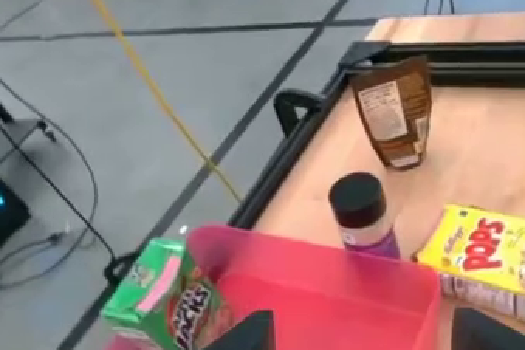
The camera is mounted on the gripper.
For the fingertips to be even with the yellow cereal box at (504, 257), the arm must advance 27 centimetres.
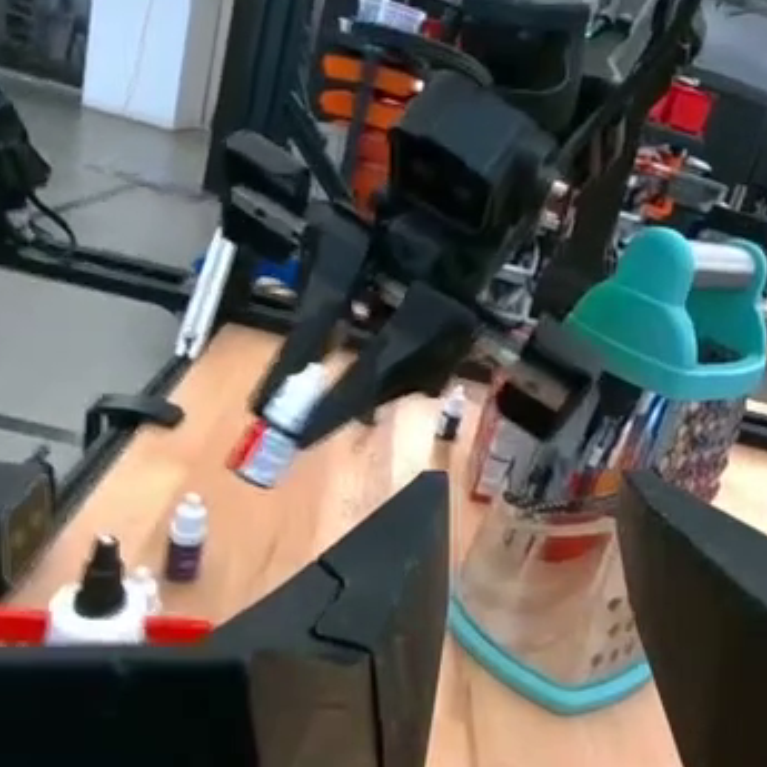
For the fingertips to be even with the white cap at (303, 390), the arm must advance 15 centimetres.
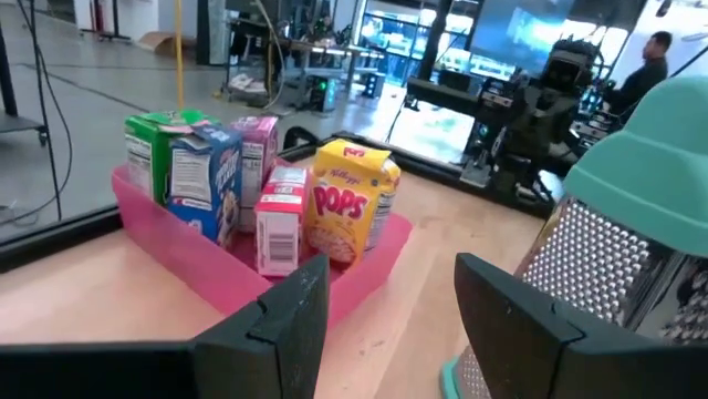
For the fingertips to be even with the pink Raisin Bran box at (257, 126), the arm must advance 27 centimetres.
